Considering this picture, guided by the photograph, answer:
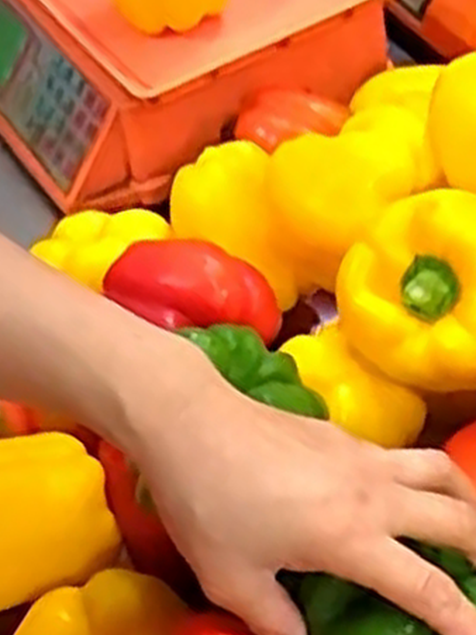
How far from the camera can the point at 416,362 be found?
50.7 cm

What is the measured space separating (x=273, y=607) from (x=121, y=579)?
4.35 inches

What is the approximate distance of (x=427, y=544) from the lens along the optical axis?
40.7cm

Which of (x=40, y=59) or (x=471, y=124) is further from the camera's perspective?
(x=40, y=59)

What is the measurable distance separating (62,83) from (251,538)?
46.2 centimetres

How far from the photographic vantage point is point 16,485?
0.52 m

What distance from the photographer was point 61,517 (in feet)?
1.69

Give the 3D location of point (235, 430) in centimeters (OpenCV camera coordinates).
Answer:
(-0.1, 4.3, 39.5)

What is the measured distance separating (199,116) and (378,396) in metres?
0.28

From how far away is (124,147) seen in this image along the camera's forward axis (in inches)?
28.85

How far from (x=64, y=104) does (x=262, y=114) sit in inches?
5.94

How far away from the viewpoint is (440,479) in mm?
418

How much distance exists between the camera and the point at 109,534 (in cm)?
53.3

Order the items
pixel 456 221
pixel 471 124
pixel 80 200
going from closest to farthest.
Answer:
pixel 456 221
pixel 471 124
pixel 80 200

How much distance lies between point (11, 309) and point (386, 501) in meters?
0.16

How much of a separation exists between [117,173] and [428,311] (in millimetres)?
309

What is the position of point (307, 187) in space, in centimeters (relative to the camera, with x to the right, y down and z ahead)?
(3.9, -7.1, 57.5)

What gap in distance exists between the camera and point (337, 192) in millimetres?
559

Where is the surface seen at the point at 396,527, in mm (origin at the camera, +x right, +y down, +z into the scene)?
(62, 83, 396)

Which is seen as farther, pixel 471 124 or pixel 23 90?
pixel 23 90

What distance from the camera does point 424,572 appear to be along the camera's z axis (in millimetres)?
382

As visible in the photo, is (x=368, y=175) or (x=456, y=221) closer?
(x=456, y=221)

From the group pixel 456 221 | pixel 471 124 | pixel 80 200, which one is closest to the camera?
pixel 456 221
